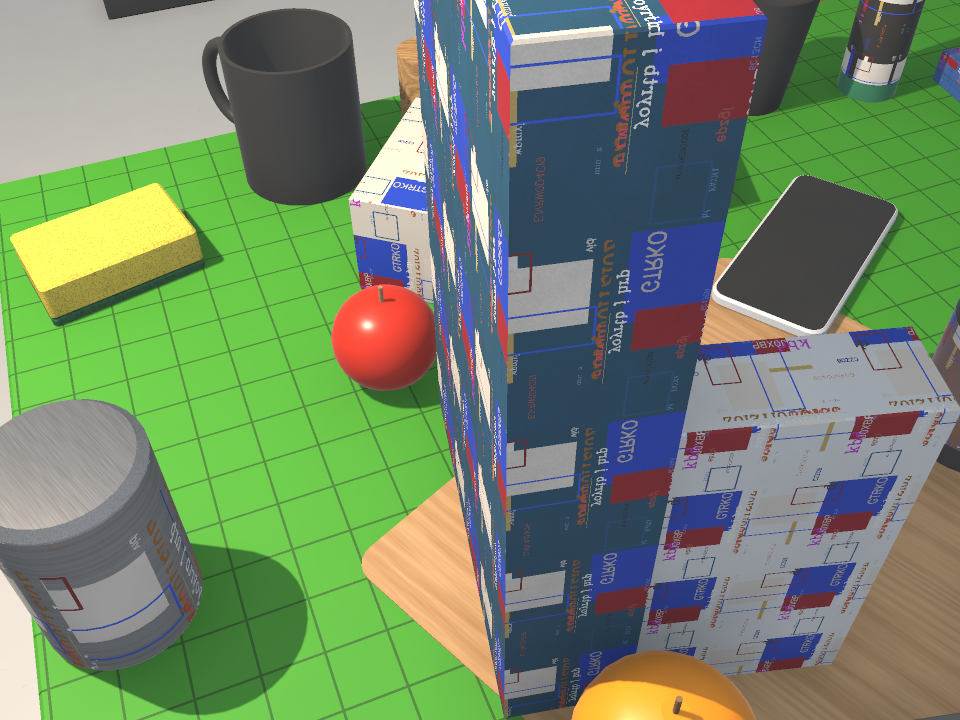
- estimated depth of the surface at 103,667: 447 millimeters
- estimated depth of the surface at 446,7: 296 millimeters
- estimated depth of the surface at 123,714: 439 millimeters
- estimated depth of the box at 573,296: 258 millimeters
